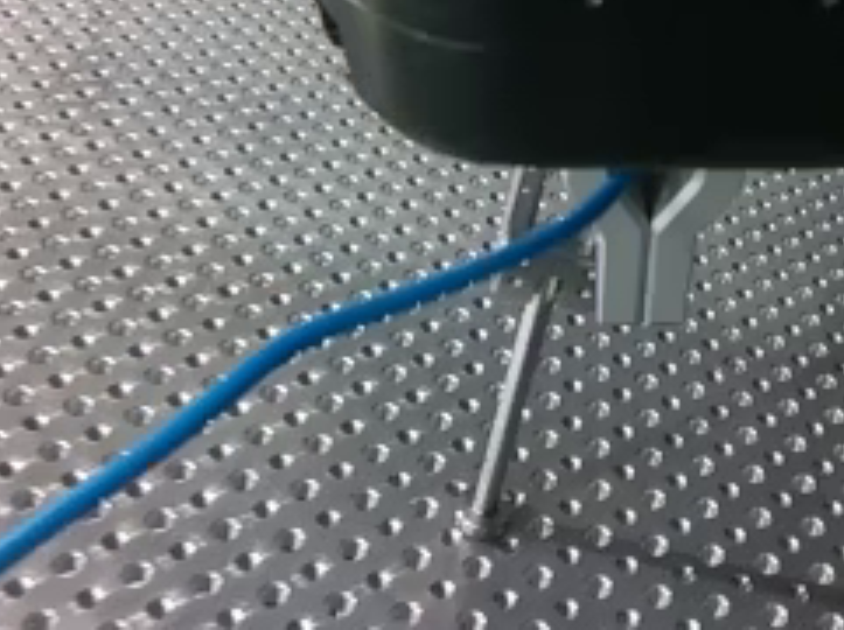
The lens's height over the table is 29 centimetres.
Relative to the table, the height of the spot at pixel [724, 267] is 0 centimetres.
